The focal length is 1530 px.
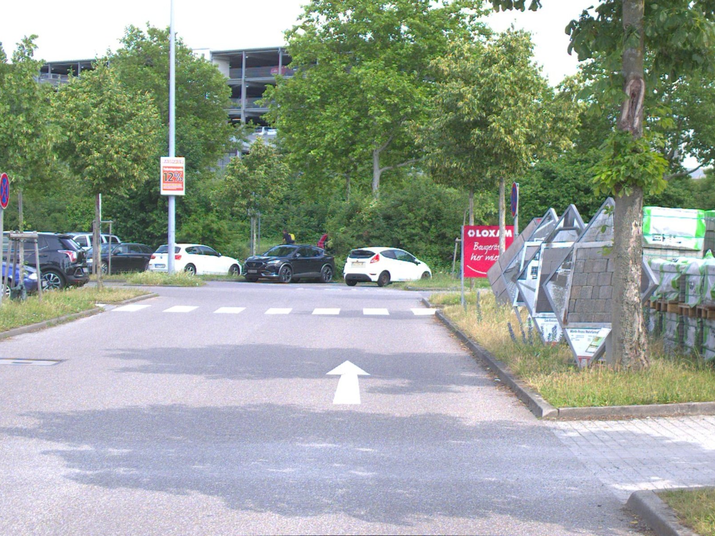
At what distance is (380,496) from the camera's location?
9019mm

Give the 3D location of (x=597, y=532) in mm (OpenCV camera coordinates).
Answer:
(1246, 1363, 7955)

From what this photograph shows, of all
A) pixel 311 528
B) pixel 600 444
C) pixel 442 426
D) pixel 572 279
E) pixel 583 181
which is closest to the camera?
pixel 311 528

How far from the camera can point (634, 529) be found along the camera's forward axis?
8.05 m

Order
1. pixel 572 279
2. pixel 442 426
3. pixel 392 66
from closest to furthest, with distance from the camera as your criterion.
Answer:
pixel 442 426 < pixel 572 279 < pixel 392 66

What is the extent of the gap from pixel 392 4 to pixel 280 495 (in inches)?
2652

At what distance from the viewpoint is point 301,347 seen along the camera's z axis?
2086cm

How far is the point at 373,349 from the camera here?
20454mm

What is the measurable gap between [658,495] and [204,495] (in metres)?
2.69

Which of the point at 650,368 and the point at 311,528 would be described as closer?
the point at 311,528

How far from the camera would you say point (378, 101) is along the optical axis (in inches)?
2935

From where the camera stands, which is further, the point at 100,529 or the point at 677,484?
the point at 677,484

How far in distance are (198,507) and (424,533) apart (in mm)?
1459

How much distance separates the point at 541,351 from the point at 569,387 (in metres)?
3.33

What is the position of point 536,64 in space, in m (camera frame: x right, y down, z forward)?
(3.20, -3.61, 27.37)

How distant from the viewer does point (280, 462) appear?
33.9ft

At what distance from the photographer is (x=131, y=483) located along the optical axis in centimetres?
944

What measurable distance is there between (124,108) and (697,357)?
71.6 feet

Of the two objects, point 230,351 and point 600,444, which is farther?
point 230,351

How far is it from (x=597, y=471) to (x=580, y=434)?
1.79 metres

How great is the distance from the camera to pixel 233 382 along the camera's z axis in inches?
623

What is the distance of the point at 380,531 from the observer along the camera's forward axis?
803 centimetres

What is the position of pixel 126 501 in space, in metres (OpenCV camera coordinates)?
(-1.33, 1.34, 8.83)
